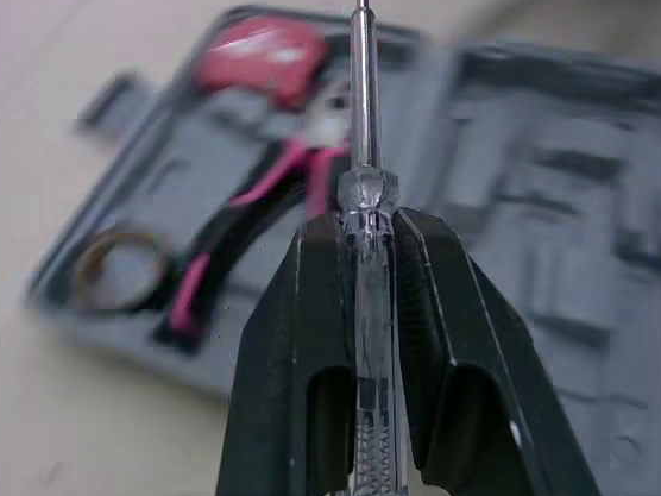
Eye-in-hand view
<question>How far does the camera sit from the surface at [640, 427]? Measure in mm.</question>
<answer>143 millimeters.</answer>
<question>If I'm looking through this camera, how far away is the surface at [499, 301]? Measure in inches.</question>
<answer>2.6 inches.</answer>
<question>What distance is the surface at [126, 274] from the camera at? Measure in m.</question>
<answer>0.204 meters.</answer>
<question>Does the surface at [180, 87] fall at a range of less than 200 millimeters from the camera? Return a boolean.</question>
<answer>False</answer>
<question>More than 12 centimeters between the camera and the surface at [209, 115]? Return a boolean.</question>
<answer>True</answer>
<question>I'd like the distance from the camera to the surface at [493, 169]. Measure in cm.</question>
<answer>20.8 centimeters.</answer>
